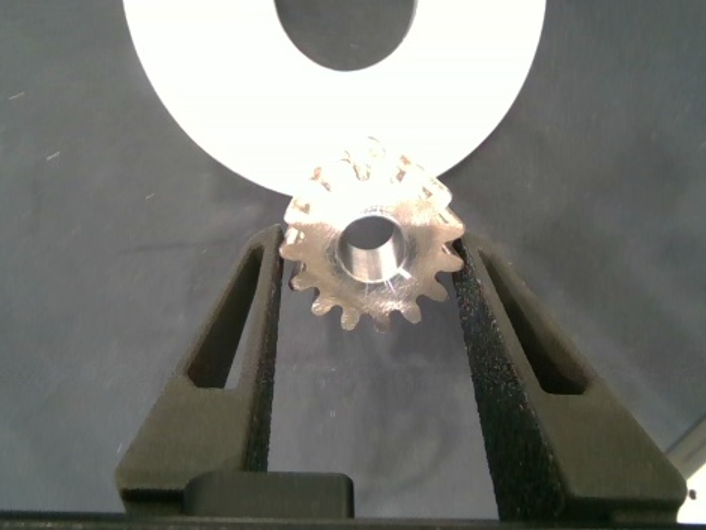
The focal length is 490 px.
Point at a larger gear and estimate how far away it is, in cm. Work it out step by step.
Location: (371, 280)
Endpoints: (302, 191), (445, 298)
Apparent span = sqrt((445 - 302)^2 + (298 - 191)^2) = 179 px
Actual span: about 4.1 cm
Depth = focal length * actual span / apparent span = 490 * 4.1 / 179 = 11.2 cm
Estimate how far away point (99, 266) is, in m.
0.18
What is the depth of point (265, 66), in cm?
16.3
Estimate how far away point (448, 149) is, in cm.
17.7
